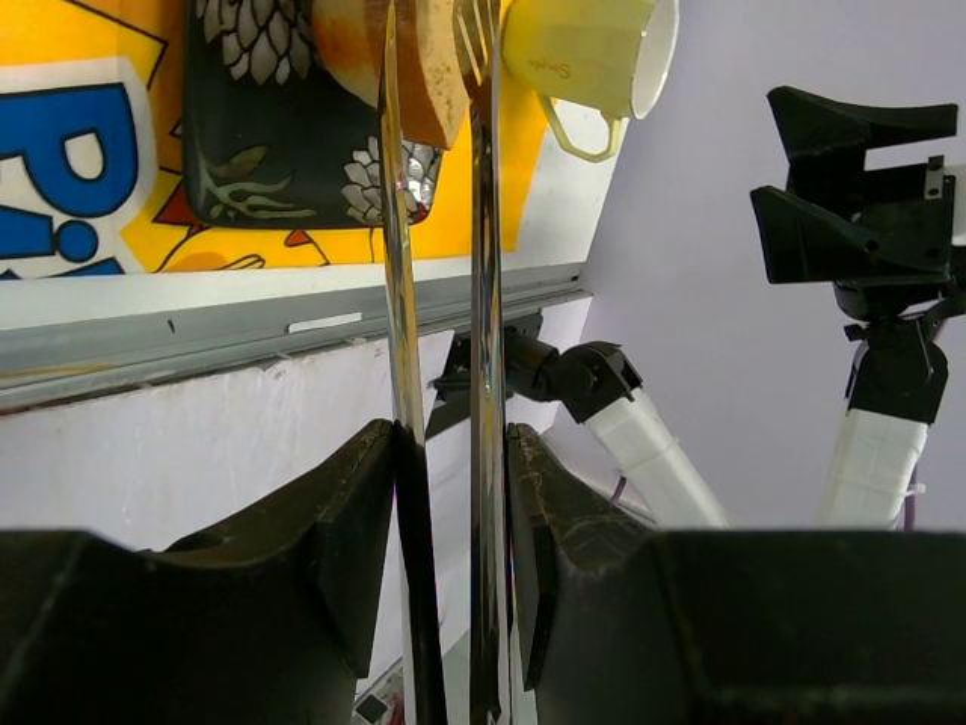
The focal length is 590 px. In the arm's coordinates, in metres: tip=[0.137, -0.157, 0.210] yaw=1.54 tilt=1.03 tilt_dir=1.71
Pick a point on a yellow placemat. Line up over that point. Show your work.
Yellow placemat: pixel (106, 56)
Going straight down, the gripper lands at: (24, 232)
Gap right in the picture ~ 0.055 m
Gap up in the picture ~ 0.050 m
Picture right, in the arm's axes = (cos(yaw), sin(yaw)) = (cos(1.54), sin(1.54)) = (0.031, 1.000)
Picture up, in the arm's axes = (-sin(yaw), cos(yaw)) = (-1.000, 0.031)
Move = gap right * picture right + gap up * picture up = 0.055 * (0.031, 1.000) + 0.050 * (-1.000, 0.031) = (-0.048, 0.057) m
Target = tip + move = (0.137, -0.157) + (-0.048, 0.057) = (0.089, -0.100) m
Length of the move = sqrt((-0.048)**2 + 0.057**2) = 0.075 m
Lined up before moving (within 0.02 m)? 0.075 >= 0.02, so no
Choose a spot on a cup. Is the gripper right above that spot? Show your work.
Cup: pixel (595, 53)
Going straight down, the gripper lands at: (24, 232)
Gap right in the picture ~ 0.335 m
Gap up in the picture ~ 0.002 m
Picture right, in the arm's axes = (cos(yaw), sin(yaw)) = (cos(1.54), sin(1.54)) = (0.031, 1.000)
Picture up, in the arm's axes = (-sin(yaw), cos(yaw)) = (-1.000, 0.031)
Move = gap right * picture right + gap up * picture up = 0.335 * (0.031, 1.000) + 0.002 * (-1.000, 0.031) = (0.008, 0.335) m
Target = tip + move = (0.137, -0.157) + (0.008, 0.335) = (0.145, 0.178) m
Length of the move = sqrt(0.008**2 + 0.335**2) = 0.335 m
Lined up (within 0.02 m)? 0.335 >= 0.02, so no
